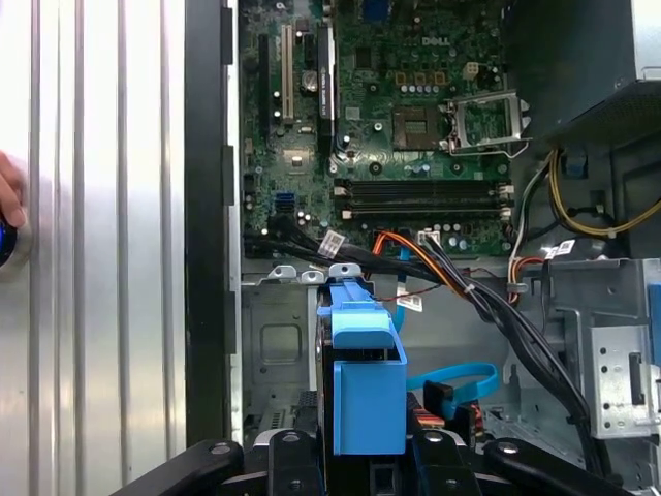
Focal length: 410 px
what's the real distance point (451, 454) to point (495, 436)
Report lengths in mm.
The distance is about 271 millimetres.
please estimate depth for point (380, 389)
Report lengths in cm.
Depth: 11.0 centimetres.
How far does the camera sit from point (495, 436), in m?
About 0.331 metres from the camera.
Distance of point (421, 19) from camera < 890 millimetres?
Yes.
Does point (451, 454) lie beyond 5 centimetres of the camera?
Yes.
